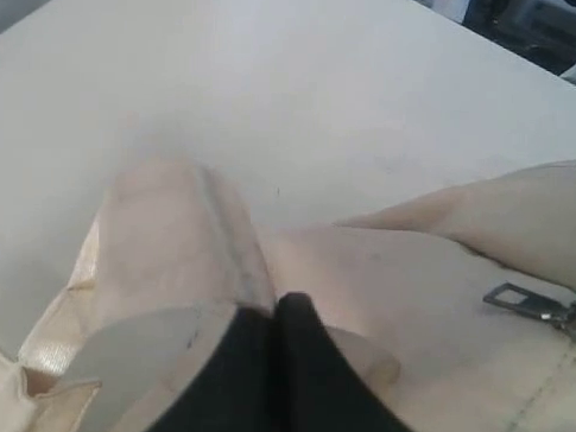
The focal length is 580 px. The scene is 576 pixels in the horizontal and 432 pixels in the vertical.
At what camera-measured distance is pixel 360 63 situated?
0.519 m

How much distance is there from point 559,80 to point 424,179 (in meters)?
0.205

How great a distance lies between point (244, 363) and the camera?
0.088 meters

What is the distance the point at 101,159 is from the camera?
0.410 meters

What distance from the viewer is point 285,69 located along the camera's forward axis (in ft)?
1.635

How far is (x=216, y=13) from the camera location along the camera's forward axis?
0.526 m

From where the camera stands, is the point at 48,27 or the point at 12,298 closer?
the point at 12,298

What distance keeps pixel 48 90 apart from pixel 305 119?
0.658 feet

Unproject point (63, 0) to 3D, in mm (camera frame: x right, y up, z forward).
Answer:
(-197, 189, 498)

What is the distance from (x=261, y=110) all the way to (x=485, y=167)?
184 mm

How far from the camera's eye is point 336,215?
0.418 metres

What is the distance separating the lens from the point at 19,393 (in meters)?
0.306

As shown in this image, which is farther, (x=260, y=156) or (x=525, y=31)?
(x=525, y=31)

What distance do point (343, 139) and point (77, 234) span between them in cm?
21.3

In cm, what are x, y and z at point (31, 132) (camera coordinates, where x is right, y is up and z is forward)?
(-18.4, 6.0, 41.2)

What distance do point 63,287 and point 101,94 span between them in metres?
0.167

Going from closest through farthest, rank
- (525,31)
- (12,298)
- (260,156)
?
(12,298), (260,156), (525,31)

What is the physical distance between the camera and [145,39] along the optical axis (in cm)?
48.8

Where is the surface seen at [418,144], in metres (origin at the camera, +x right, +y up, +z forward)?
(0.105, 0.058, 0.474)

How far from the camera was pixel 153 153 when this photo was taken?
42.1 centimetres

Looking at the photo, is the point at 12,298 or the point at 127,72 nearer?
the point at 12,298

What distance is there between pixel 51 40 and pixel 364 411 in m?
0.472

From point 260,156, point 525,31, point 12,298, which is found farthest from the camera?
point 525,31
